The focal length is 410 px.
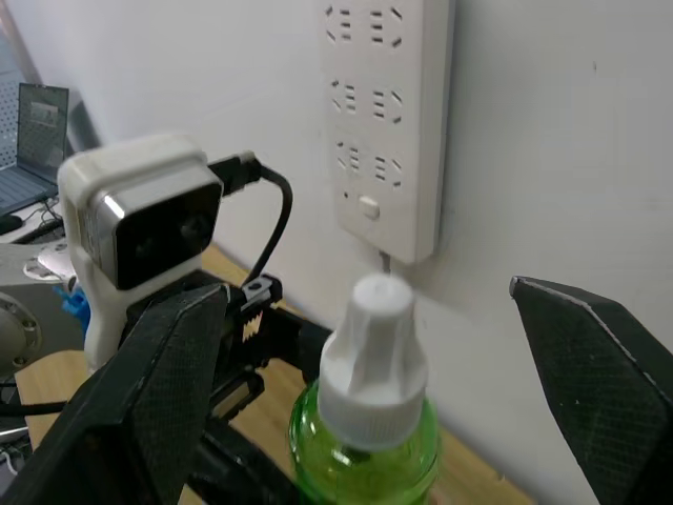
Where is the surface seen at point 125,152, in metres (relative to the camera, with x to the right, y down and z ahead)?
(-0.071, -0.034, 0.134)

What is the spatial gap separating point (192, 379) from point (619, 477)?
77 mm

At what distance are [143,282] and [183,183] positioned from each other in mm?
43

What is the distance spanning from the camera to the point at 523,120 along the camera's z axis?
210 mm

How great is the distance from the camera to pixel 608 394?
0.068 metres

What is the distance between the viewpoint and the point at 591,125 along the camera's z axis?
18.8cm

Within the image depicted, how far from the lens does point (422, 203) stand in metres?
0.251

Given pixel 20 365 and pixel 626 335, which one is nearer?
pixel 626 335

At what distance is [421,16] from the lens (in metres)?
0.192

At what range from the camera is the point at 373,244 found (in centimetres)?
30.6

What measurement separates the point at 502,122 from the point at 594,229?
0.074 meters

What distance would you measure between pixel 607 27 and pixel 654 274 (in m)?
0.116

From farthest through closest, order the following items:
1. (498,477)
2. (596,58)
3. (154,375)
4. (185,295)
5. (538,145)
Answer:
(498,477) → (538,145) → (596,58) → (185,295) → (154,375)

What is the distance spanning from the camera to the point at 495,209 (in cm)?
24.6

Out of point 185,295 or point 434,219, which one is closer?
point 185,295

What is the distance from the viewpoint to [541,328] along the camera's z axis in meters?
0.090

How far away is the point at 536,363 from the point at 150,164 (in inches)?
5.07

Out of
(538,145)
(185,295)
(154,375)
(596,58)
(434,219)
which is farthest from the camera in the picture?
(434,219)

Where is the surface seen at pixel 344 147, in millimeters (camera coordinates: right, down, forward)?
(5, -72, 279)

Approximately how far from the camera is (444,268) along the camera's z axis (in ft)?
0.980

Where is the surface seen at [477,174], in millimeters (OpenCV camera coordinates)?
(84, -48, 244)

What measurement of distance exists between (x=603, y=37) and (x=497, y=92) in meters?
0.052

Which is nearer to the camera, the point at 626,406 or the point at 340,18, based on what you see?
the point at 626,406
